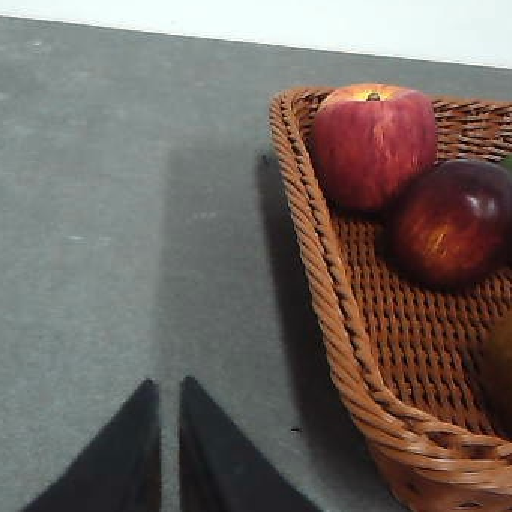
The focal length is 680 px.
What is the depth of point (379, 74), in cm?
66.2
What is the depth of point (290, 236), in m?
0.395
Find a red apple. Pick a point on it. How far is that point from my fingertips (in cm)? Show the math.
Where the fingertips would meet: at (176, 398), depth ≈ 12.3 cm
Red apple: at (374, 129), depth ≈ 36.1 cm
Ahead = object depth − fingertip depth = 36.1 − 12.3 = 23.8 cm
Right of the fingertips ≈ 10.7 cm
Down from the fingertips ≈ -8.5 cm
Distance = √(ahead² + right² + down²) = √(23.8² + 10.7² + (-8.5)²) = 27.4 cm
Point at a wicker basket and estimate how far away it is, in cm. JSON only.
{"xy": [404, 343], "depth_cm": 31.1}
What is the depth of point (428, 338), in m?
0.315
